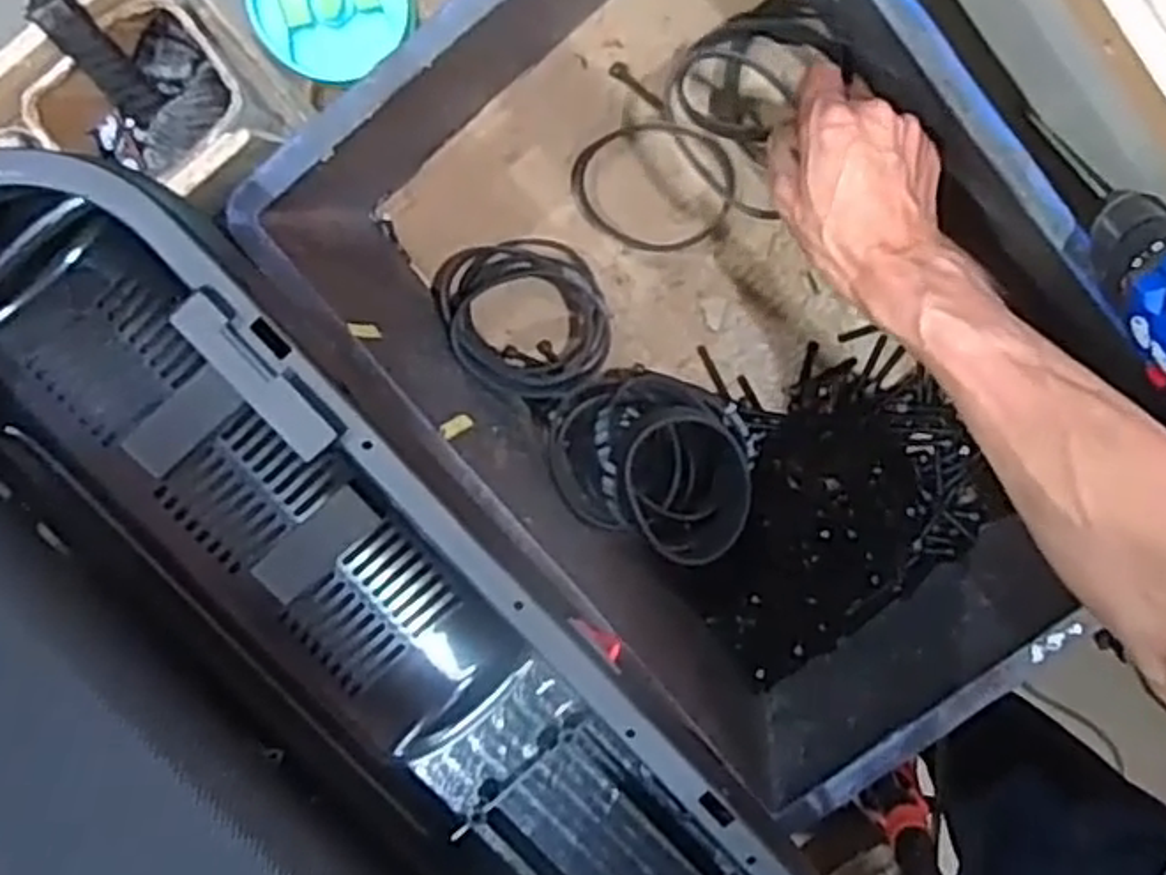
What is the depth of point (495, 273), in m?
0.659
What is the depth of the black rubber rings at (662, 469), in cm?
66.3
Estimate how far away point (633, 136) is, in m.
0.685
